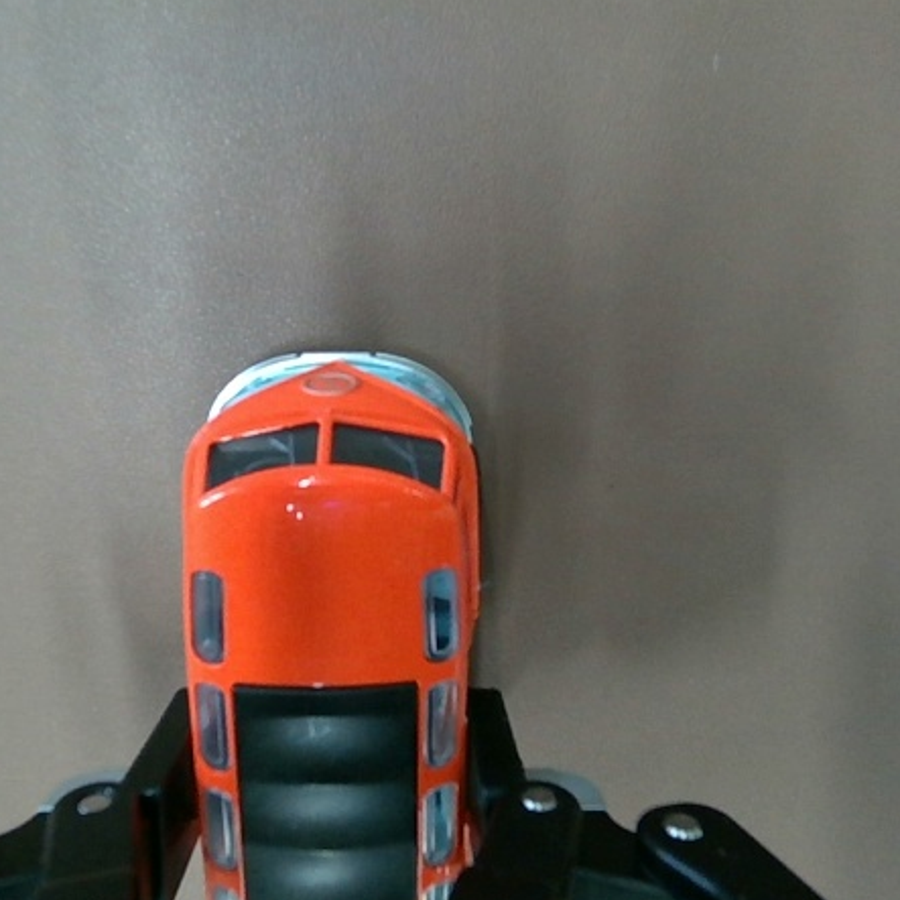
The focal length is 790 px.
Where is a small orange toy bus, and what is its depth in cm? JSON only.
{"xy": [332, 474], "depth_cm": 11.8}
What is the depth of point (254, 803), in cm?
12.1
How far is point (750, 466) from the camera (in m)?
0.166
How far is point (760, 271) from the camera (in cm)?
15.8
